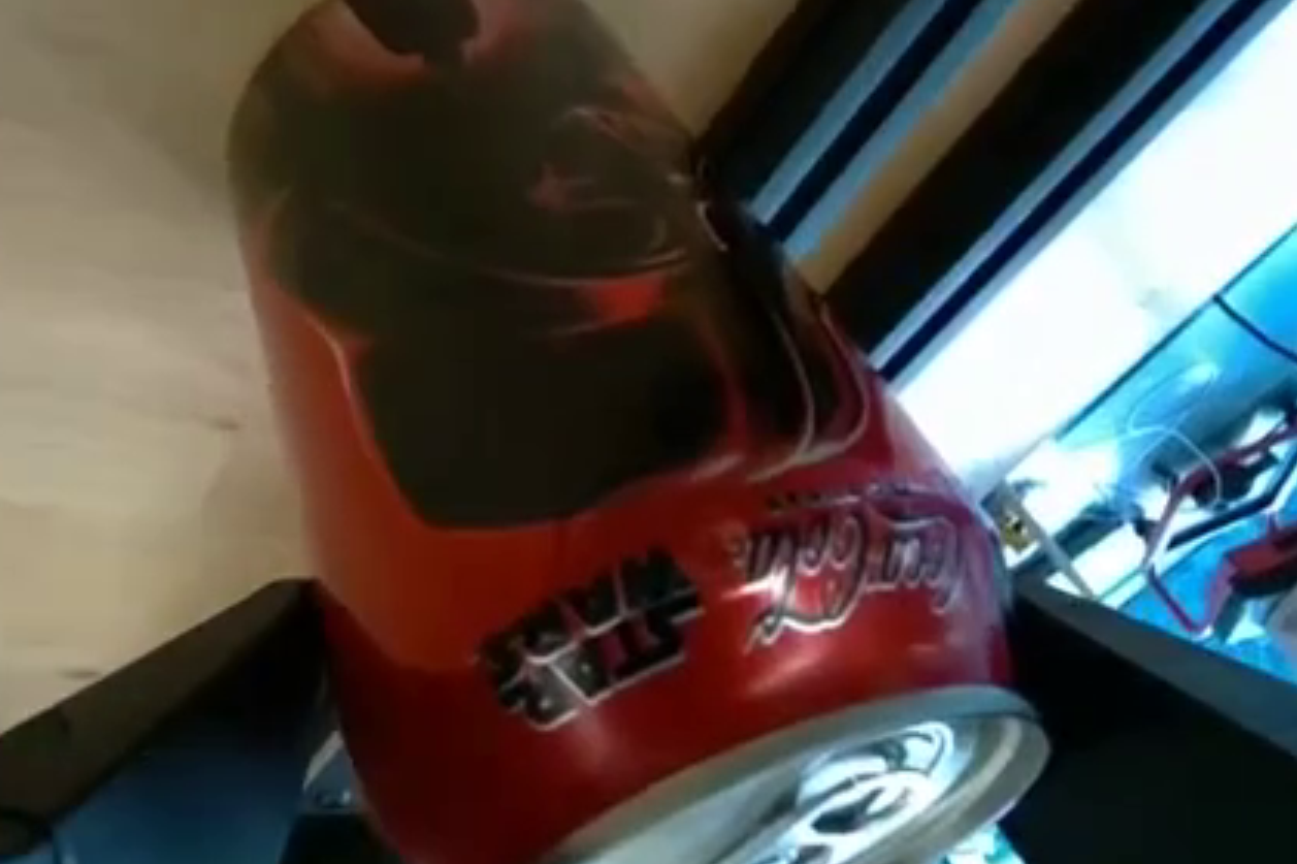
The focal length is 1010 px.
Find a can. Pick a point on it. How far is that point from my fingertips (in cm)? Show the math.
Where the fingertips would meet: pixel (649, 642), depth ≈ 10.9 cm
Can: pixel (688, 729), depth ≈ 7.0 cm
Ahead = object depth − fingertip depth = 7.0 − 10.9 = -3.9 cm
Right of the fingertips ≈ -0.1 cm
Down from the fingertips ≈ 0.0 cm
Distance = √(ahead² + right² + down²) = √((-3.9)² + (-0.1)² + 0.0²) = 3.9 cm
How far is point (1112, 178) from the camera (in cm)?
19.4
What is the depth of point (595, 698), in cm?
7.2
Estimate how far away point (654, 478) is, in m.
0.079
